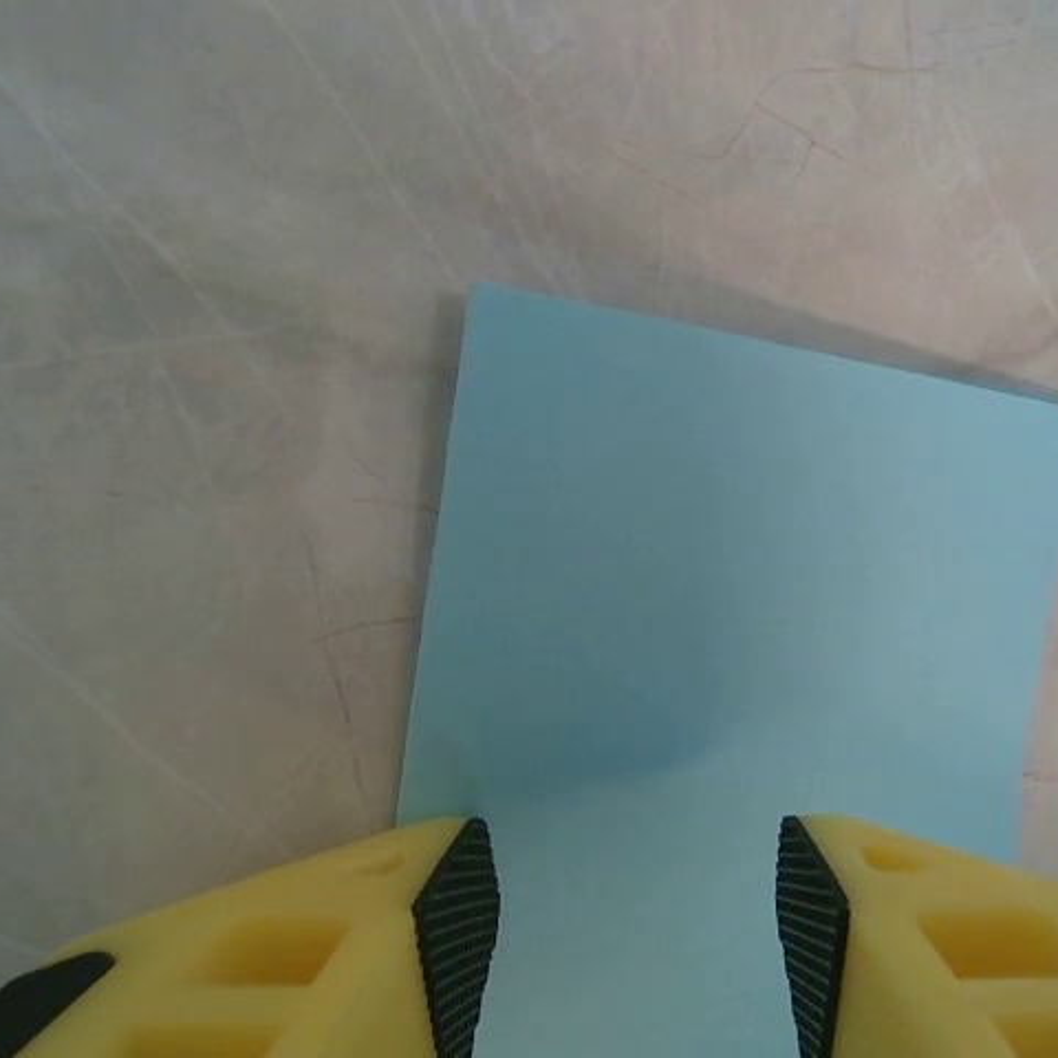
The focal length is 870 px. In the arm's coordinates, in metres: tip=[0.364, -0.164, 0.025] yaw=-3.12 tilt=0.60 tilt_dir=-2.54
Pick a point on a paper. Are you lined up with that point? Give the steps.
Paper: pixel (746, 596)
Going straight down, the gripper lands at: (594, 828)
Error right in the image ≈ 0.021 m
Error up in the image ≈ 0.025 m
Image right, in the arm's axes = (cos(yaw), sin(yaw)) = (cos(-3.12), sin(-3.12)) = (-1.000, -0.022)
Image up, in the arm's axes = (-sin(yaw), cos(yaw)) = (0.022, -1.000)
Move = error right × image right + error up × image up = 0.021 × (-1.000, -0.022) + 0.025 × (0.022, -1.000) = (-0.020, -0.025) m
New position = tip + move = (0.364, -0.164) + (-0.020, -0.025) = (0.344, -0.189) m
Length of the move = √((-0.020)² + (-0.025)²) = 0.032 m
Lined up (within 0.02 m)? 0.032 ≥ 0.02, so no
